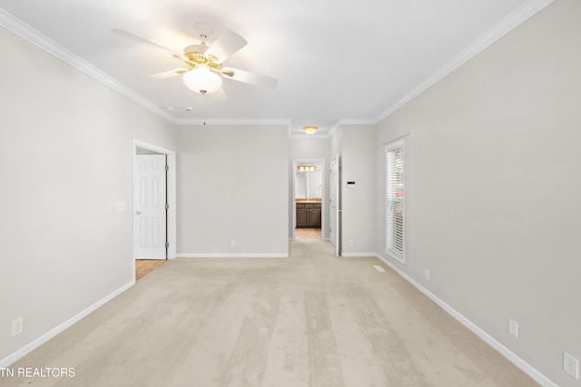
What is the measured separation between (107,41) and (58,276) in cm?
222

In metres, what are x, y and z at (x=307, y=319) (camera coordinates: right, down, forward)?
(0.17, 1.32, 2.98)

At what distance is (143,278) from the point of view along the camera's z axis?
4286 mm

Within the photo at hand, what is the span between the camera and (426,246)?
3.60 metres

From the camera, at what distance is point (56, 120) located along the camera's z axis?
104 inches

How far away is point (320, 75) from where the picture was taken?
3.26 metres

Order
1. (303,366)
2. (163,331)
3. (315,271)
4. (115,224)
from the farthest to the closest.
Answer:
1. (315,271)
2. (115,224)
3. (163,331)
4. (303,366)

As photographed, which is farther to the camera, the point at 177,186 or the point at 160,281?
the point at 177,186

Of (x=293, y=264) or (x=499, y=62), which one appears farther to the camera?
(x=293, y=264)

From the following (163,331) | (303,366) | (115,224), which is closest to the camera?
(303,366)

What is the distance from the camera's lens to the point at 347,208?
5563mm

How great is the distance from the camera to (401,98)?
4175 millimetres

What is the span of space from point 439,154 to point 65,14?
12.2 ft

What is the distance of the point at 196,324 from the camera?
2.86 metres

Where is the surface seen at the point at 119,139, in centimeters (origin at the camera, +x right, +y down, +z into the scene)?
(-220, -70, 363)

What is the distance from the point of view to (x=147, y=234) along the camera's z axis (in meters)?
5.35

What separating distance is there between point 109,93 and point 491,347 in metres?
4.77

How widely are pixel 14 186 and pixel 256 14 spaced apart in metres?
2.33

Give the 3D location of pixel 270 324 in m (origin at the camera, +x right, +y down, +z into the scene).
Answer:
(-0.20, 1.32, 2.87)

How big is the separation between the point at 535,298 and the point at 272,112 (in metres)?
4.14

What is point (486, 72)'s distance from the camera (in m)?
2.50

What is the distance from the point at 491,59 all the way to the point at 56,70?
3941 mm

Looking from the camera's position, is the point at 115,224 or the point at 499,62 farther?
the point at 115,224
